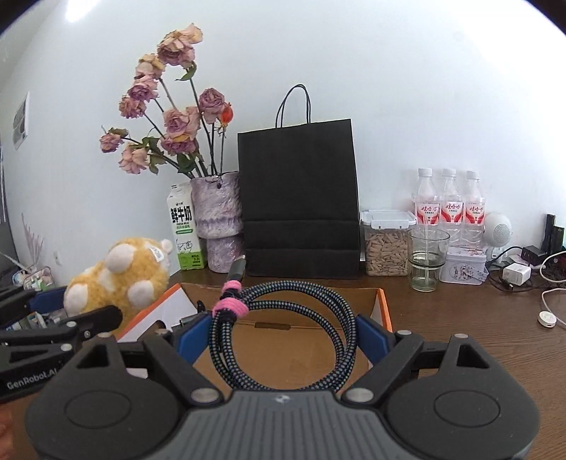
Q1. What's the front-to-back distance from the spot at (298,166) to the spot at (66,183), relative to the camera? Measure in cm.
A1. 39.6 centimetres.

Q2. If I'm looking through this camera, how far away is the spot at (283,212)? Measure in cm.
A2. 54.8 centimetres.

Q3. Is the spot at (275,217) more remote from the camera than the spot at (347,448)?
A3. Yes.

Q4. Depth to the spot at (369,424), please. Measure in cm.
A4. 4.5 centimetres.

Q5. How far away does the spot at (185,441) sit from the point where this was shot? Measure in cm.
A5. 3.9 centimetres.

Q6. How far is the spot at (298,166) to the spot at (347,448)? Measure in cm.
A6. 51.8 centimetres.

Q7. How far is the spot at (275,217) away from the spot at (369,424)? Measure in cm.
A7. 52.6 centimetres.

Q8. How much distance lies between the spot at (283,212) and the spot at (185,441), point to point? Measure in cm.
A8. 52.5 centimetres.

